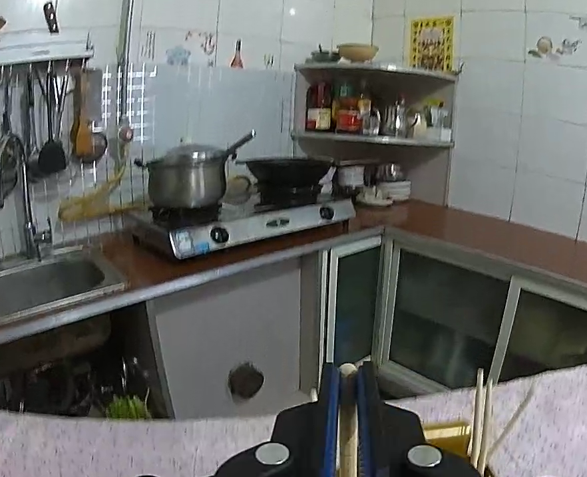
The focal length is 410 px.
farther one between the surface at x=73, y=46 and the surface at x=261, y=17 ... The surface at x=261, y=17
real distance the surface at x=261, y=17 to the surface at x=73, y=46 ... 0.85 metres
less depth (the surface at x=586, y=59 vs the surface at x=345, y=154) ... The surface at x=586, y=59
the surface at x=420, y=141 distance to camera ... 1.75 metres
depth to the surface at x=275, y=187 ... 1.46 metres
